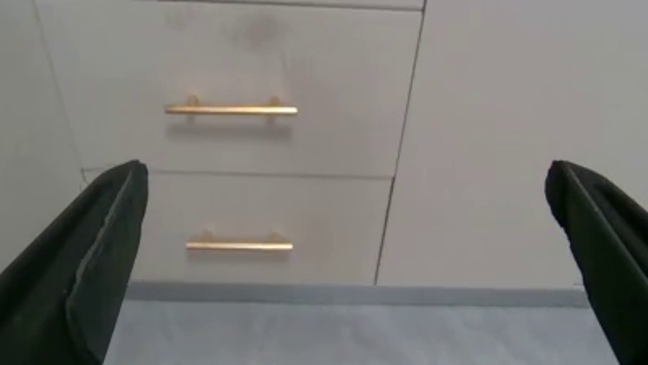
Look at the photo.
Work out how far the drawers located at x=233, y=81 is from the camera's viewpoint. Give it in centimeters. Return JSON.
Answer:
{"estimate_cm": 61.1}
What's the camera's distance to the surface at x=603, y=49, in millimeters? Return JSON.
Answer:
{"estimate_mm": 607}
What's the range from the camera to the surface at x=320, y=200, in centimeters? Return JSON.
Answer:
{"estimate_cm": 73.5}
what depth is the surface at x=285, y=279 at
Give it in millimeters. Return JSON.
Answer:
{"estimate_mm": 847}
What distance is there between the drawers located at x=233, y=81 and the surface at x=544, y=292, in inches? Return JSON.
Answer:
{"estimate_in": 24.9}
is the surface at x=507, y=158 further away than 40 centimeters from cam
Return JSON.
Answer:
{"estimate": true}
